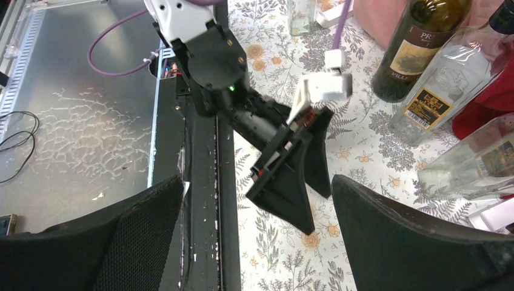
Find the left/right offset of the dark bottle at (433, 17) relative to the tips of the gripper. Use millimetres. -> right: 223
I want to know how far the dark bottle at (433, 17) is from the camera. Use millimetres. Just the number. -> 332
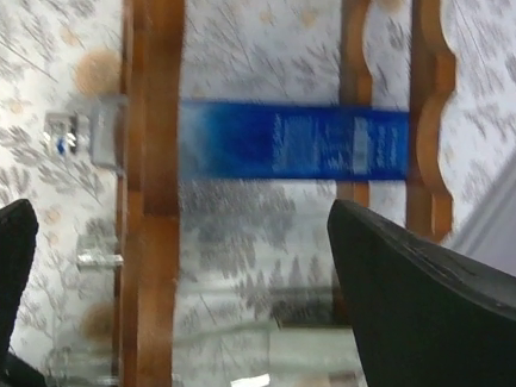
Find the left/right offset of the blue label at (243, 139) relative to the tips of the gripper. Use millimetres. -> right: 43
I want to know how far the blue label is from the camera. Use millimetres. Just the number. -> 385
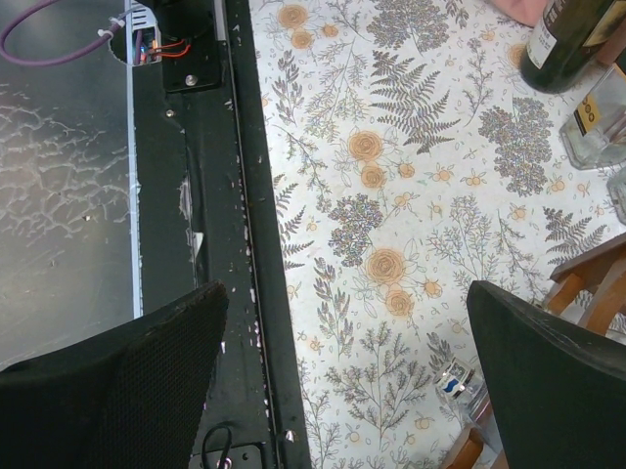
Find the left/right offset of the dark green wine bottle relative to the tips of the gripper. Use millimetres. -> right: 225
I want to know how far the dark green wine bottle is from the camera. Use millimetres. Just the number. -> 417
